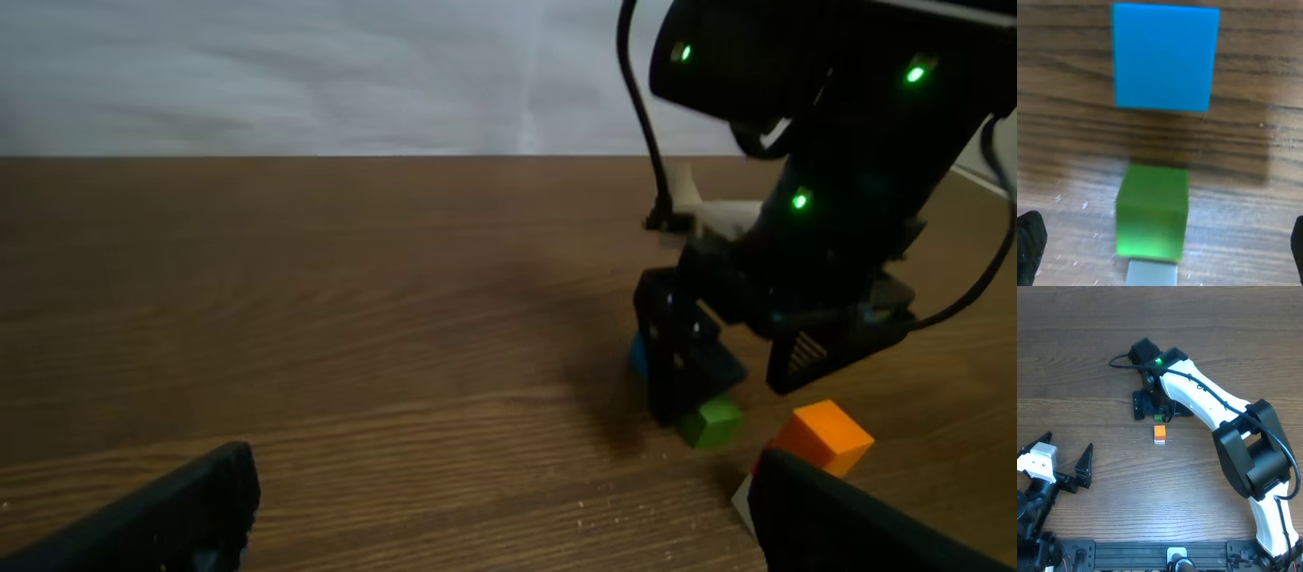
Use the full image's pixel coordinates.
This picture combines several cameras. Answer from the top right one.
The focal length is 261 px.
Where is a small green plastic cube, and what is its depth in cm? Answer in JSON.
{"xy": [1153, 210], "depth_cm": 9.1}
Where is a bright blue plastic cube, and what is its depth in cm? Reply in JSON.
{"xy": [1166, 57], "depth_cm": 6.9}
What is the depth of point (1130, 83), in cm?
7.1
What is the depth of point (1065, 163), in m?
0.117
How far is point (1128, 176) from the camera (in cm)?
10.7
